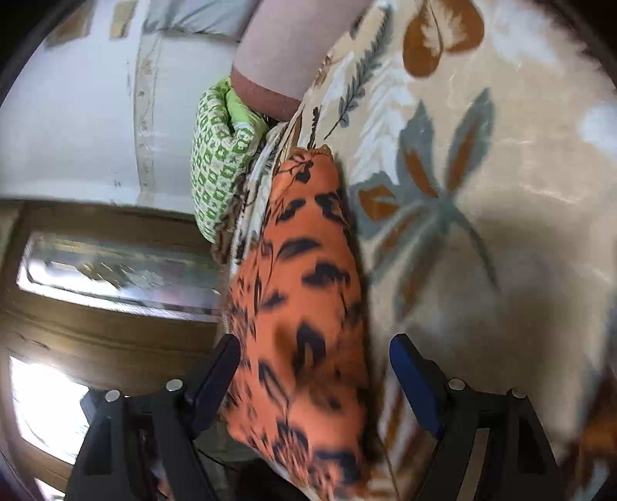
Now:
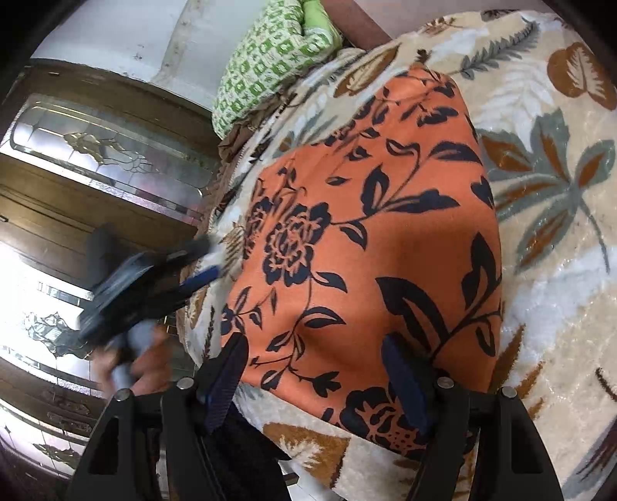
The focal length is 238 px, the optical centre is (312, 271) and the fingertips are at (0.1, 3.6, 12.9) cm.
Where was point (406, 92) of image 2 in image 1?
[279, 189]
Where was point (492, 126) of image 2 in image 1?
[365, 174]
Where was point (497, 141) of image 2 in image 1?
[369, 189]
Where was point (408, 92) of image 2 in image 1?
[280, 188]
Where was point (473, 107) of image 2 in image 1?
[350, 160]
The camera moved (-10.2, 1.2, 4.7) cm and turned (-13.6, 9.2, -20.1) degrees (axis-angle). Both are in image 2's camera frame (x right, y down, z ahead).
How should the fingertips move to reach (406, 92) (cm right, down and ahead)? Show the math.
Same point in image 1: (279, 189)
Lens distortion: too large to triangulate
Depth ≈ 14.3 cm
Right of the camera ≈ 7.7 cm
Down from the camera ≈ -14.7 cm
From the fingertips = (right, down, depth) - fingertips = (7.7, -14.7, 14.3) - (0.1, 3.6, 12.9) = (7.6, -18.3, 1.4) cm
Between the fingers? no
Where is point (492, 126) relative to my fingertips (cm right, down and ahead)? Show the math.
Same point in image 1: (365, 174)
Lens distortion: too large to triangulate
Depth ≈ 12.9 cm
Right of the camera ≈ 15.3 cm
Down from the camera ≈ -12.3 cm
From the fingertips = (right, down, depth) - fingertips = (15.3, -12.3, 12.9) - (0.1, 3.6, 12.9) = (15.2, -15.9, 0.0) cm
Between the fingers? no
